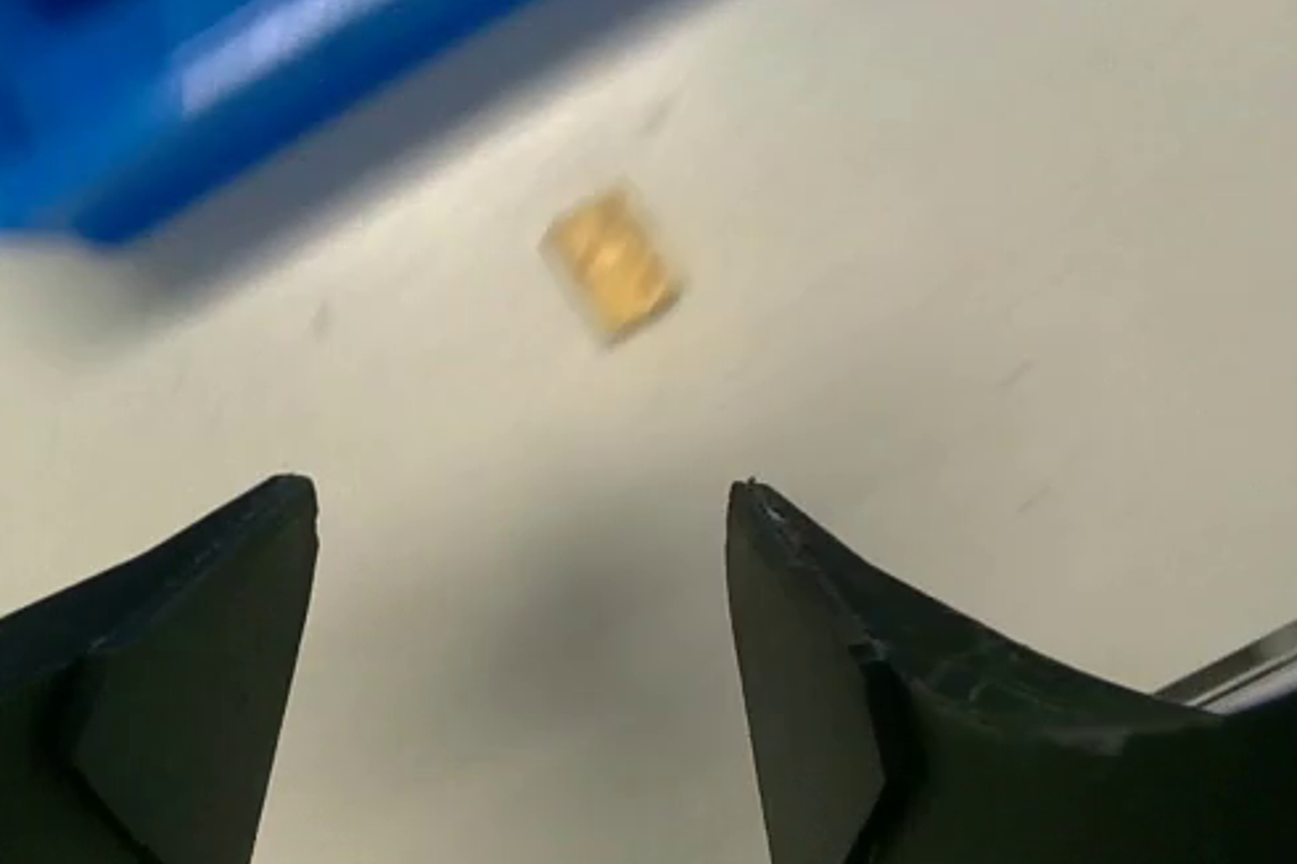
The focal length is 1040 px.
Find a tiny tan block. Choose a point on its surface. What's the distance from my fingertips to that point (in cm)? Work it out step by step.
Where the fingertips would meet: pixel (516, 502), depth ≈ 14.9 cm
Tiny tan block: pixel (600, 241), depth ≈ 26.5 cm
Forward = object depth − fingertip depth = 26.5 − 14.9 = 11.6 cm
Right of the fingertips ≈ 1.7 cm
Down from the fingertips ≈ -5.3 cm
Distance = √(forward² + right² + down²) = √(11.6² + 1.7² + (-5.3)²) = 12.9 cm
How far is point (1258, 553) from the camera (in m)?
0.29
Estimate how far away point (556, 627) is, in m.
0.29
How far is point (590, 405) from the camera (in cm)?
28.1
